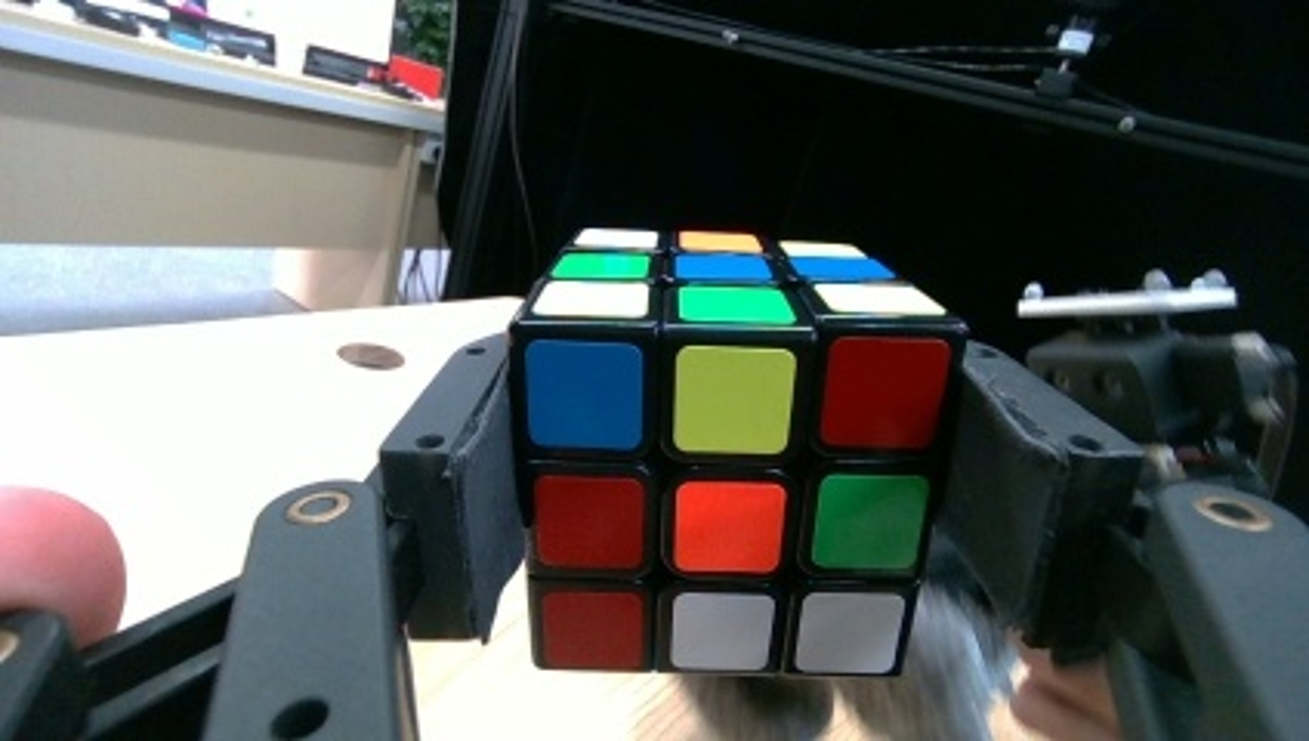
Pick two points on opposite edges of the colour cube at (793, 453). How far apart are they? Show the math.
Physical span ~ 6.0 cm
Edge pixels: (517, 447), (943, 457)
Span in pixels = sqrt((943 - 517)**2 + (457 - 447)**2) = 426 px
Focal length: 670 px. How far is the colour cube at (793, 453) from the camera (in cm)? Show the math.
Distance = focal length * physical span / span in pixels = 670 * 6.0 / 426 = 9.4 cm
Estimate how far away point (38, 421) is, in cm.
32.7
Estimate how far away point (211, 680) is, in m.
0.064
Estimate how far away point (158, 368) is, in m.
0.400
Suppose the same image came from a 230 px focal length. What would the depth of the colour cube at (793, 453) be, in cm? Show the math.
Distance = focal length * physical span / span in pixels = 230 * 6.0 / 426 = 3.2 cm
